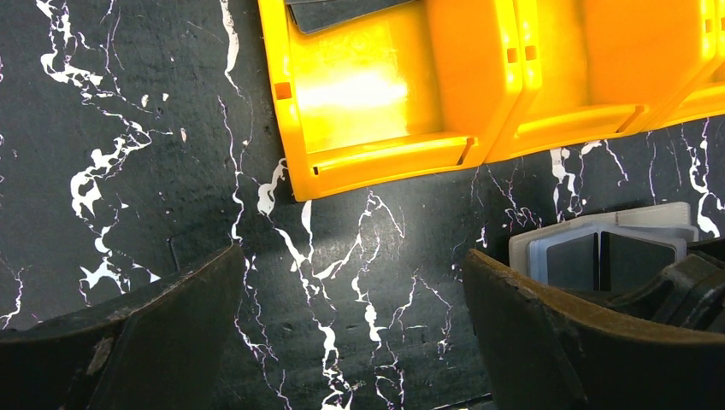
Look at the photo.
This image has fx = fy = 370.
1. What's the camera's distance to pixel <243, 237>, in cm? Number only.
24
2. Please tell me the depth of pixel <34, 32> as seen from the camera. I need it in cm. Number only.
20
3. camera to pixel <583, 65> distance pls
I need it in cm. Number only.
27
